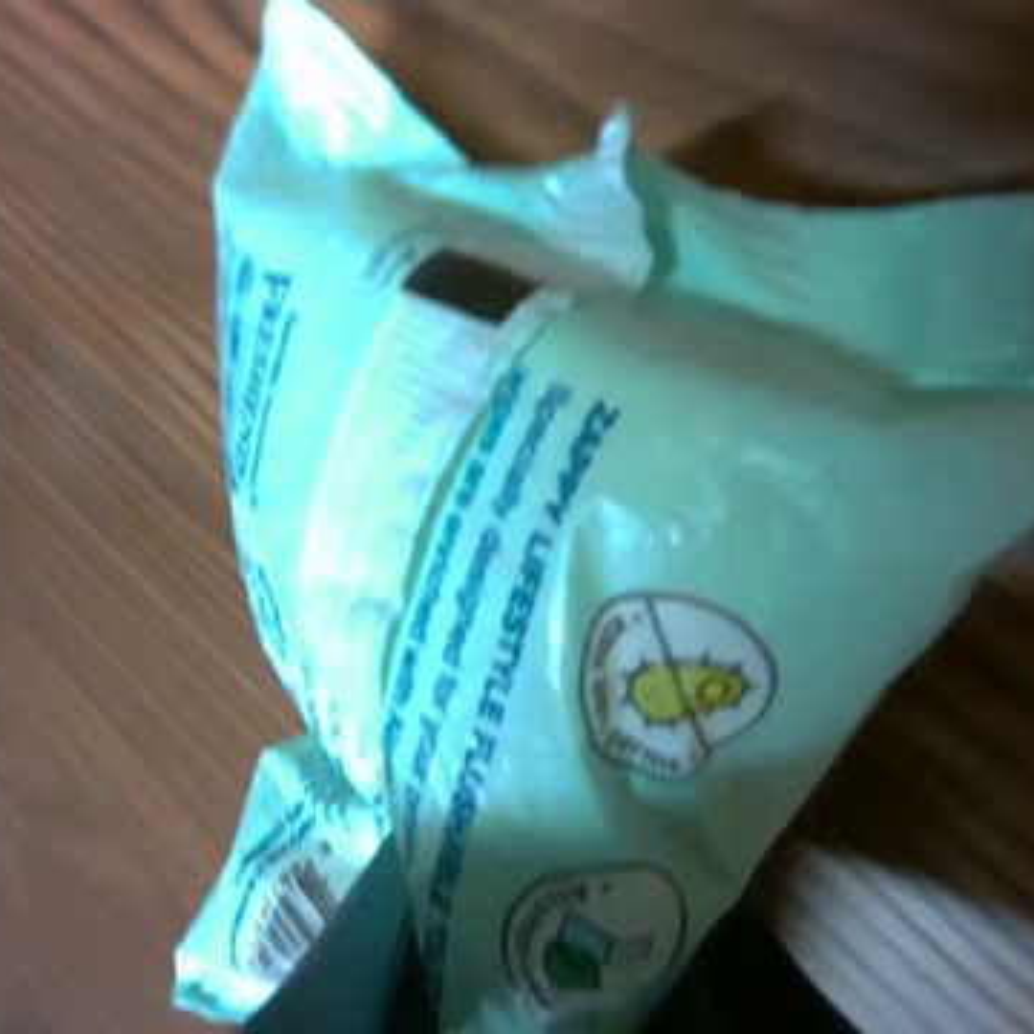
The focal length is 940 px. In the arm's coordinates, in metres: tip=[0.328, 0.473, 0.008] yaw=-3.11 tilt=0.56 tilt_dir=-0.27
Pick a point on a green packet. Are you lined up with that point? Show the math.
Green packet: pixel (656, 420)
Where the gripper would land: (619, 783)
Gap right in the image ~ 0.017 m
Gap up in the image ~ 0.049 m
Image right, in the arm's axes = (cos(yaw), sin(yaw)) = (cos(-3.11), sin(-3.11)) = (-1.000, -0.032)
Image up, in the arm's axes = (-sin(yaw), cos(yaw)) = (0.032, -1.000)
Move = gap right * image right + gap up * image up = 0.017 * (-1.000, -0.032) + 0.049 * (0.032, -1.000) = (-0.015, -0.050) m
Target = tip + move = (0.328, 0.473) + (-0.015, -0.050) = (0.313, 0.423) m
Distance to move = sqrt((-0.015)**2 + (-0.050)**2) = 0.052 m
Lined up (within 0.02 m)? 0.052 >= 0.02, so no
